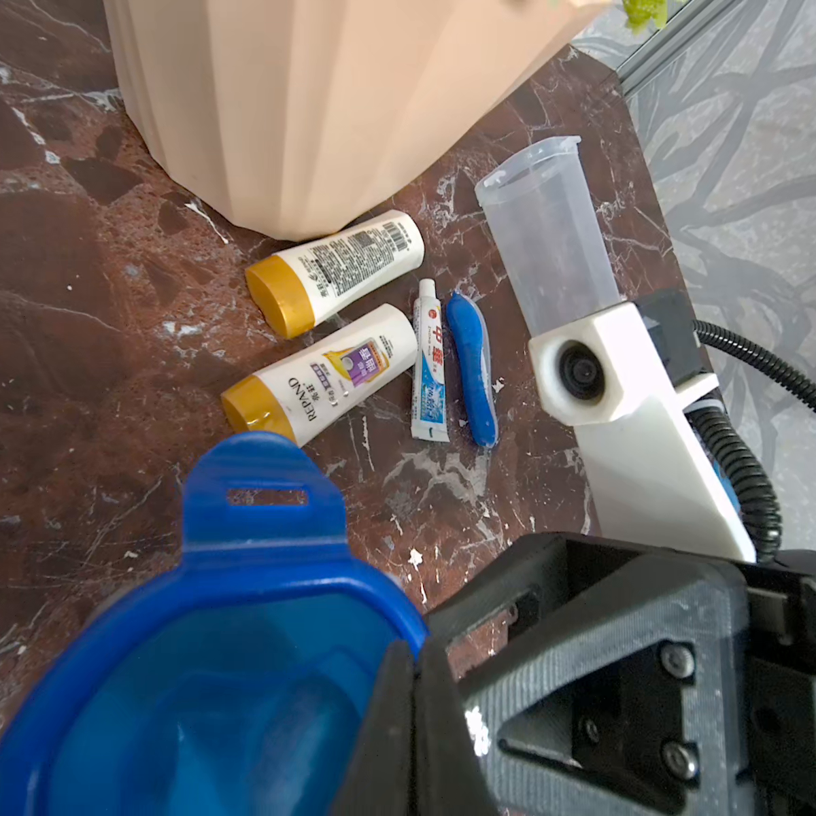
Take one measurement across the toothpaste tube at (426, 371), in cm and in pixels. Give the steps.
True span ≈ 10.5 cm
Edge pixels: (421, 279), (430, 440)
Span in the image = √((430 − 421)² + (440 − 279)²) = 161 px
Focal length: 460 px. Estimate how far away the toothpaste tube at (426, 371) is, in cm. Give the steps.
Distance = focal length × true span / span in the image = 460 × 10.5 / 161 = 30.0 cm
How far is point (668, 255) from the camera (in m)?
0.60
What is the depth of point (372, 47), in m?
0.15
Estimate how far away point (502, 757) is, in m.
0.10
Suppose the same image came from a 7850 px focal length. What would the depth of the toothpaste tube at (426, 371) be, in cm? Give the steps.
Distance = focal length × true span / span in the image = 7850 × 10.5 / 161 = 512.0 cm
